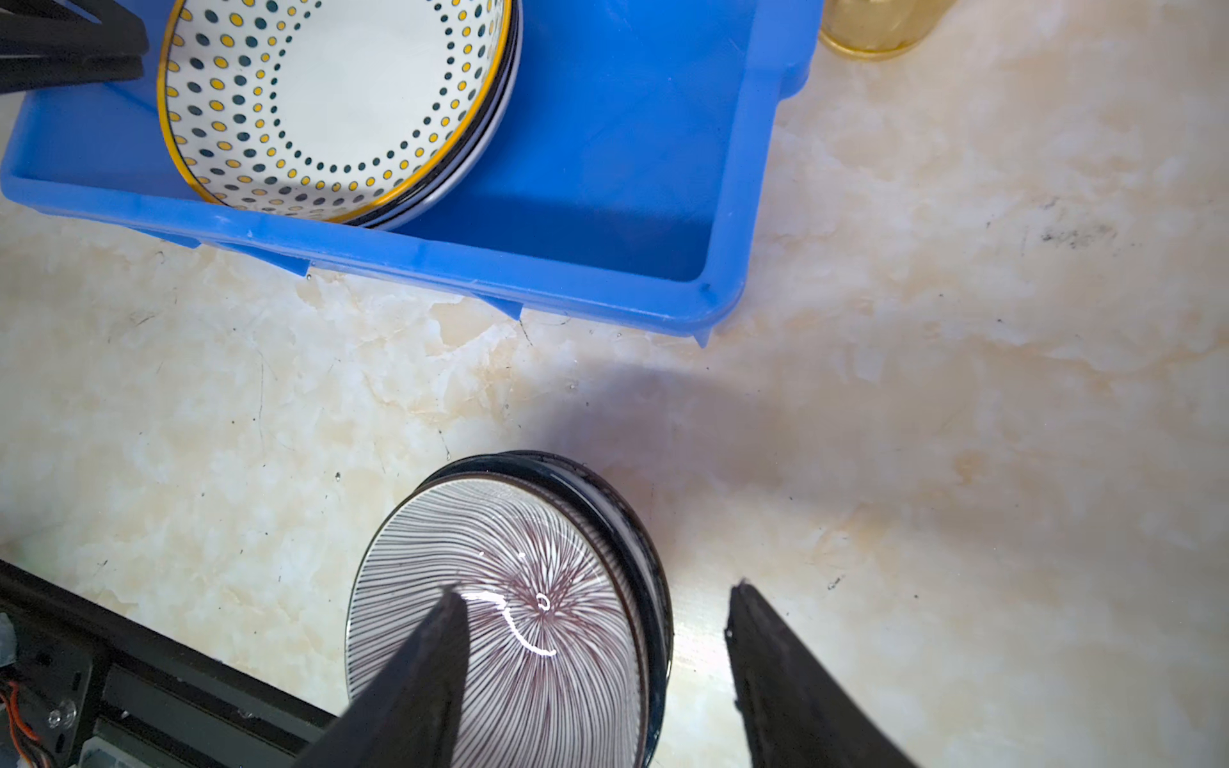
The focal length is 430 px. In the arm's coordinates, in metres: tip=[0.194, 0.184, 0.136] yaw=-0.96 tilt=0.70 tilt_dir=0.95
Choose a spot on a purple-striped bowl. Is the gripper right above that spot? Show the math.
Purple-striped bowl: pixel (505, 598)
Where the gripper would land: (625, 565)
Error right in the image: about -0.058 m
Error up in the image: about -0.023 m
Image right, in the arm's axes = (cos(yaw), sin(yaw)) = (cos(-0.96), sin(-0.96)) = (0.574, -0.819)
Image up, in the arm's axes = (-sin(yaw), cos(yaw)) = (0.819, 0.574)
Move = error right * image right + error up * image up = -0.058 * (0.574, -0.819) + (-0.023) * (0.819, 0.574) = (-0.052, 0.034) m
Goal = tip + move = (0.194, 0.184) + (-0.052, 0.034) = (0.142, 0.218) m
Distance to move = sqrt((-0.052)^2 + 0.034^2) = 0.062 m
Lined up (within 0.02 m)? 0.062 >= 0.02, so no
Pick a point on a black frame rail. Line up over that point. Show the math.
Black frame rail: pixel (134, 664)
Where the gripper would land: (625, 565)
Error right in the image: about -0.340 m
Error up in the image: about -0.094 m
Image right, in the arm's axes = (cos(yaw), sin(yaw)) = (cos(-0.96), sin(-0.96)) = (0.574, -0.819)
Image up, in the arm's axes = (-sin(yaw), cos(yaw)) = (0.819, 0.574)
Move = error right * image right + error up * image up = -0.340 * (0.574, -0.819) + (-0.094) * (0.819, 0.574) = (-0.272, 0.225) m
Goal = tip + move = (0.194, 0.184) + (-0.272, 0.225) = (-0.078, 0.409) m
Distance to move = sqrt((-0.272)^2 + 0.225^2) = 0.353 m
Lined up already (within 0.02 m)? 0.353 >= 0.02, so no
